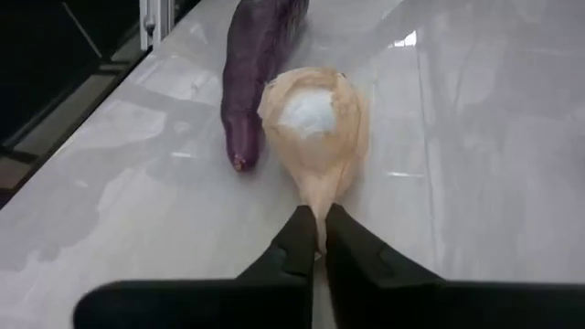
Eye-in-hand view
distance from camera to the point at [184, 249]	0.118 m
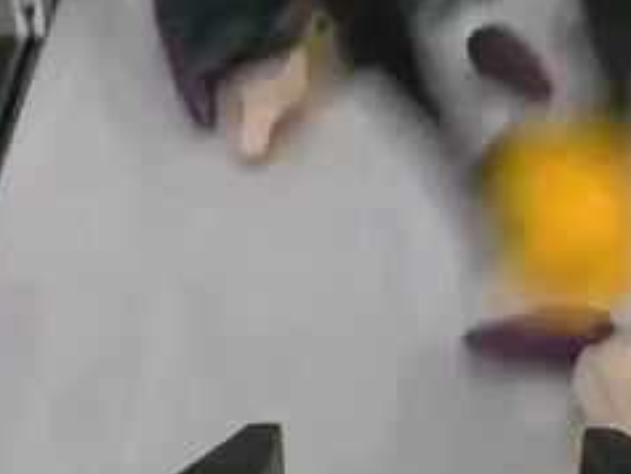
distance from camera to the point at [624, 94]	0.240 m
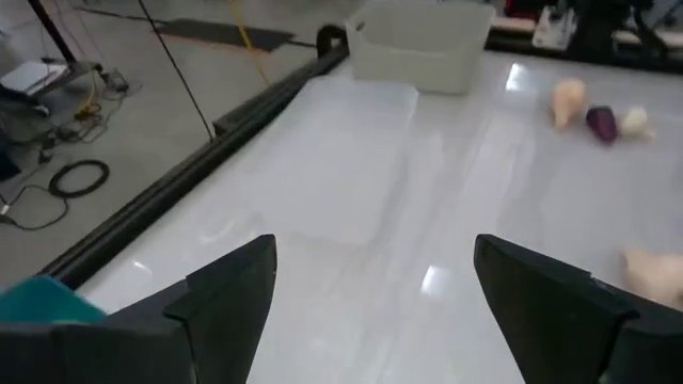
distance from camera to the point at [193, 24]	3.438 m
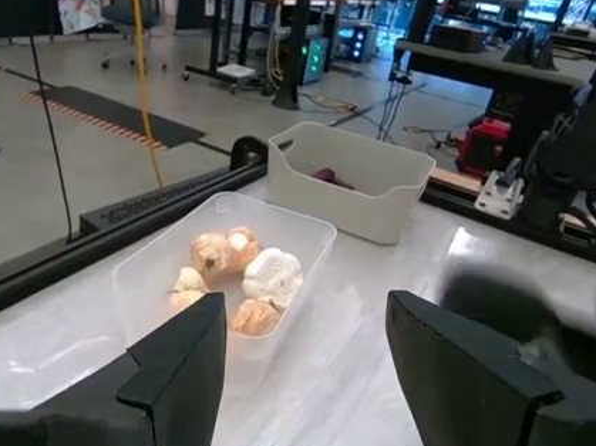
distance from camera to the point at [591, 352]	0.196 m
